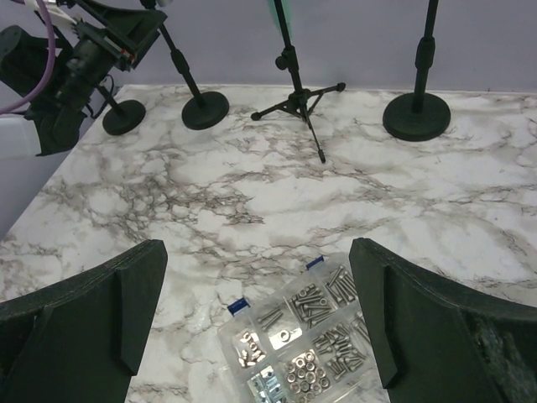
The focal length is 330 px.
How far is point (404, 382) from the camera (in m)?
0.092
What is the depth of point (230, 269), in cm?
51.1
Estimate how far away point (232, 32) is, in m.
0.665
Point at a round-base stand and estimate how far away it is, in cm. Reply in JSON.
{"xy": [405, 125], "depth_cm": 55.9}
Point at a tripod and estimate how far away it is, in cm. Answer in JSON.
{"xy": [295, 105], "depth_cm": 58.8}
